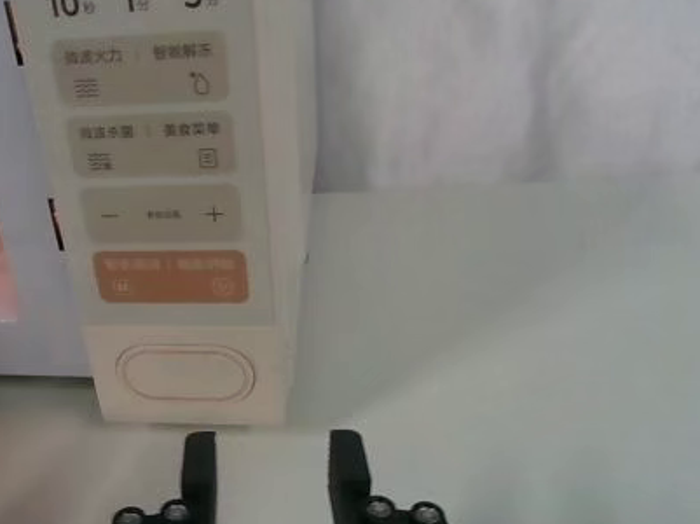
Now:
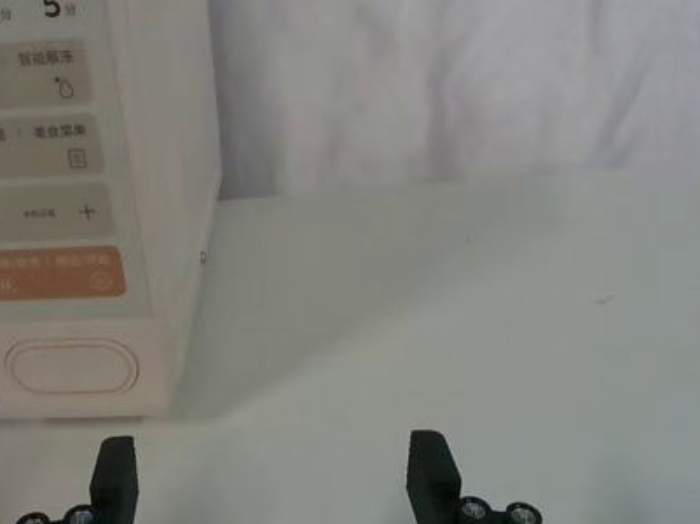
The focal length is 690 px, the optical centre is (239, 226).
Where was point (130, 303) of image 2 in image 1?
[251, 309]
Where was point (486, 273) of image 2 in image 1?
[606, 282]
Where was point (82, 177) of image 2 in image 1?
[212, 178]
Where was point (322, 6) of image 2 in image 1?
out of view
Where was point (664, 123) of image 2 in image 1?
out of view
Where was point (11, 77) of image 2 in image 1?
[144, 71]
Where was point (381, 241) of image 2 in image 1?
[487, 243]
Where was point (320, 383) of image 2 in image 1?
[436, 396]
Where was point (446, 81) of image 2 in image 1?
[552, 72]
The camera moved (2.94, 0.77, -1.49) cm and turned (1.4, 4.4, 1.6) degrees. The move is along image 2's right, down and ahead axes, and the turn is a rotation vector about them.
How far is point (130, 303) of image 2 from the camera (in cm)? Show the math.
In image 1: (251, 309)
Lens distortion: small
With the camera's turn undone = (251, 309) rotated by (-1.4, -4.4, -1.6) degrees = (200, 327)
Parallax in x = 200 − 130 = 70 px
Pixels from centre = 200 − 239 = -39 px
Depth = (focal length × move right − pixels from centre × move ahead) / parallax = (690 × 2.94 − (-39) × (-1.49)) / 70 = (2028.6 − 58.11) / 70 = 1970.49 / 70 = 28.1 cm
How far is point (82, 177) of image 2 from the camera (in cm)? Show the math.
In image 1: (212, 178)
Lens distortion: small
With the camera's turn undone = (212, 178) rotated by (-1.4, -4.4, -1.6) degrees = (158, 196)
Parallax in x = 158 − 82 = 76 px
Pixels from centre = 158 − 239 = -81 px
Depth = (focal length × move right − pixels from centre × move ahead) / parallax = (690 × 2.94 − (-81) × (-1.49)) / 76 = (2028.6 − 120.69) / 76 = 1907.91 / 76 = 25.1 cm
